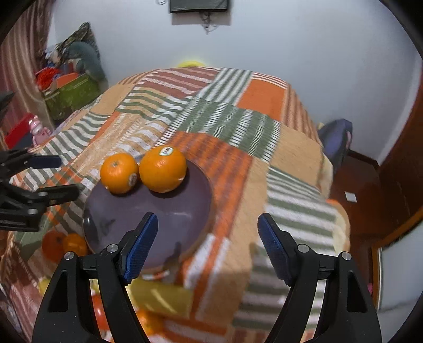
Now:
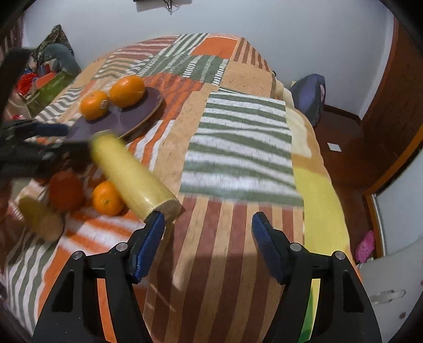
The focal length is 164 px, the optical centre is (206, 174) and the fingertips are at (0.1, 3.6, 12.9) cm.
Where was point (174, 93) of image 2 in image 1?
[223, 178]
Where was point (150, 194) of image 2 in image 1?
out of view
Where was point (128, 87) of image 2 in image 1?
[165, 170]
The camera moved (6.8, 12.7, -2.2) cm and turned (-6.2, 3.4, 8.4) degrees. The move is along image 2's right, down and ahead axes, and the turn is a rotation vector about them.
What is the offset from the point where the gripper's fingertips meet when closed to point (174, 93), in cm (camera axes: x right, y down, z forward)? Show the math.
Same point in image 1: (223, 178)
Lens distortion: too large to triangulate
Depth by eye ≈ 26.8 cm
Right of the camera ≈ -5.8 cm
Down from the camera ≈ -14.9 cm
From the fingertips = (right, down, depth) - fingertips = (-5.8, -14.9, 26.8) - (0.1, 3.6, 12.9) = (-5.9, -18.5, 13.9) cm
Is that point where the fingertips would close? no
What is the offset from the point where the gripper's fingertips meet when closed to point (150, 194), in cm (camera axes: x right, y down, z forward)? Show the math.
Same point in image 1: out of view, so can't triangulate
Depth by eye ≈ 11.5 cm
Right of the camera ≈ -4.2 cm
Down from the camera ≈ 1.5 cm
From the fingertips = (right, down, depth) - fingertips = (-4.2, 1.5, 11.5) - (0.1, 3.6, 12.9) = (-4.3, -2.1, -1.4) cm
Is that point where the fingertips would close? no
